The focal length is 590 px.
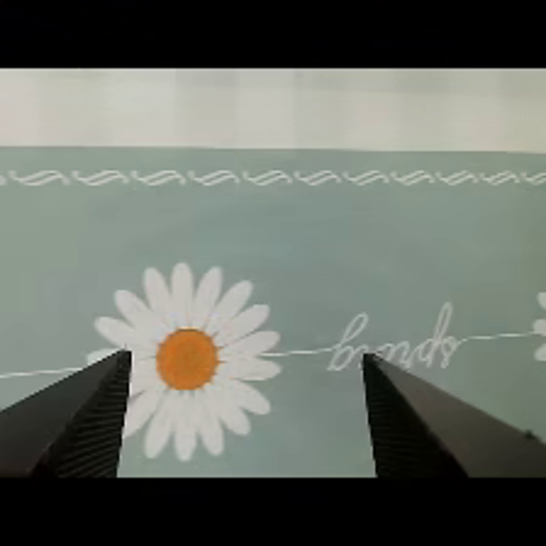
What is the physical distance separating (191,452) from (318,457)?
0.083m

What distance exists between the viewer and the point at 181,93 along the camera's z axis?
1.193 feet

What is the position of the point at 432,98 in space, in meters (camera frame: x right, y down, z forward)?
(0.124, -0.128, 0.408)

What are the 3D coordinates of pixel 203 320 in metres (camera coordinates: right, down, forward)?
(-0.031, 0.023, 0.362)

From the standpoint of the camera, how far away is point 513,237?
42.2cm

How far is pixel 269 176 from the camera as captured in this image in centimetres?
37.7

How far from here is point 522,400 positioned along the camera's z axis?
420mm

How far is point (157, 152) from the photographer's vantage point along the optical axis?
359 mm

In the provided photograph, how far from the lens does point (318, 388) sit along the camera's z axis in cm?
38.1

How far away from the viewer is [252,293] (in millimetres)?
371

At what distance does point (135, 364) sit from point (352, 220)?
169 mm

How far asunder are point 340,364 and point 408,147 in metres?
0.156

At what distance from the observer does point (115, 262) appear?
0.350 metres

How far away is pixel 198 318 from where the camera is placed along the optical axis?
361mm

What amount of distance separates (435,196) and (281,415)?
0.604ft

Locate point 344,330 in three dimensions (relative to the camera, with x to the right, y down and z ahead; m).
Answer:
(0.060, 0.032, 0.387)

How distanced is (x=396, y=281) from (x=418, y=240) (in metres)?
0.033

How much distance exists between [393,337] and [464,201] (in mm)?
110
